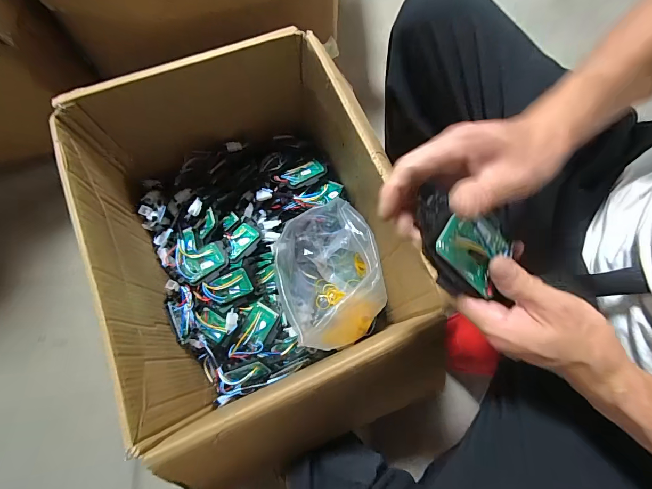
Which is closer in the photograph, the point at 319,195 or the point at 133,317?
the point at 133,317

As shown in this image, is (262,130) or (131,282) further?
(262,130)

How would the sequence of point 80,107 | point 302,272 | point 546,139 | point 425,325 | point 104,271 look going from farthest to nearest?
point 302,272, point 80,107, point 104,271, point 425,325, point 546,139

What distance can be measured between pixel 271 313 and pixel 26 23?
67.8 cm

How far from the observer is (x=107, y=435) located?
32.30 inches

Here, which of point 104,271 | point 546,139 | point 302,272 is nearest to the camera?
point 546,139

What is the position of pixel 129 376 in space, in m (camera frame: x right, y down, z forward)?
(-0.244, 0.165, 0.429)

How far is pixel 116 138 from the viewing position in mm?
594

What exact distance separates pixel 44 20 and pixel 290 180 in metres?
0.535

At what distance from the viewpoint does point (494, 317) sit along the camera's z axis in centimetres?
27.8

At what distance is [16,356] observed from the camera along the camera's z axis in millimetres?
815

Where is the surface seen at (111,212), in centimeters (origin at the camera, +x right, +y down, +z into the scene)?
(-35.8, -5.4, 57.5)

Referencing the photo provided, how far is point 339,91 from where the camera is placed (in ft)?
1.695

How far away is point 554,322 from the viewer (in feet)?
0.854

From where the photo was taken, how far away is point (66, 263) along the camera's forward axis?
880 millimetres

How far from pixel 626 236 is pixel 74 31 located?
3.143 ft

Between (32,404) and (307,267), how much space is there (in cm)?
73.1

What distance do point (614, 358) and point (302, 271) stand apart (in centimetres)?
51.6

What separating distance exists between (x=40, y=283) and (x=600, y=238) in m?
1.126

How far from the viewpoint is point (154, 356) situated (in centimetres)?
51.6

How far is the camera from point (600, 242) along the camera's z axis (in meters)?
0.366

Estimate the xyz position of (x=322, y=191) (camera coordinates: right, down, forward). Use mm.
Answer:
(-8, -112, 731)

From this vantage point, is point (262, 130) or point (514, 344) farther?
point (262, 130)
